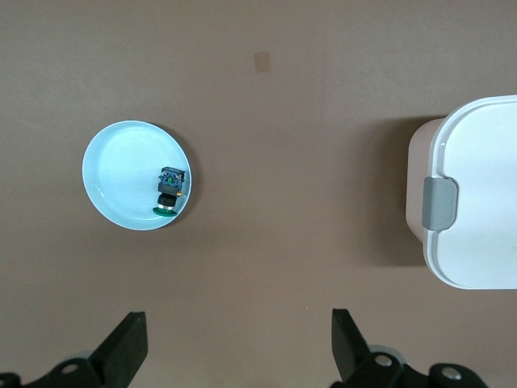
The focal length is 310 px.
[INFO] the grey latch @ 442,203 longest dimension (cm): 6
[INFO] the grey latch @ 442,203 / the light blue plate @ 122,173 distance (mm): 484
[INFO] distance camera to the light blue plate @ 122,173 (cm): 54
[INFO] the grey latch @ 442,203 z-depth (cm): 36
